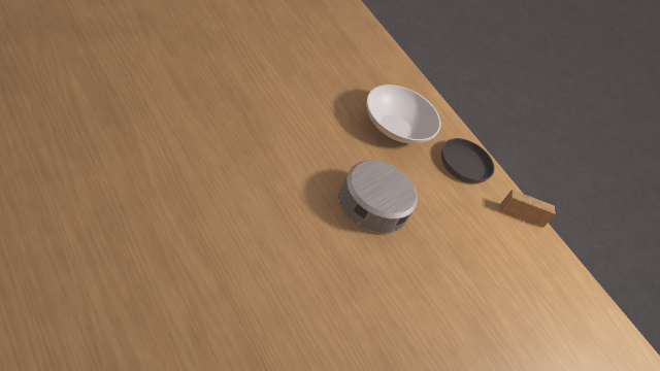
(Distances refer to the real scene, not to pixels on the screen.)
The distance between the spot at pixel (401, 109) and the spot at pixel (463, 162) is 0.108 meters.
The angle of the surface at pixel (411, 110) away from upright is 54 deg.
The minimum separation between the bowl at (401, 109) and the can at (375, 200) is 0.058 meters.
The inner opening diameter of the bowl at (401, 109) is 0.098 meters.
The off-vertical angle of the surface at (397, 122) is 89 deg.
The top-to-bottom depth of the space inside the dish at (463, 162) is 0.009 meters.
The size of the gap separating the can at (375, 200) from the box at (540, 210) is 0.134 meters.
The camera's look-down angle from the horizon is 44 deg.
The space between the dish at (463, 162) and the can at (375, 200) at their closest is 0.092 meters.
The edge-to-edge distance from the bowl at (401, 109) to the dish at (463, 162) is 0.019 meters.
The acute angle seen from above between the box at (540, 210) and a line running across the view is 11 deg.
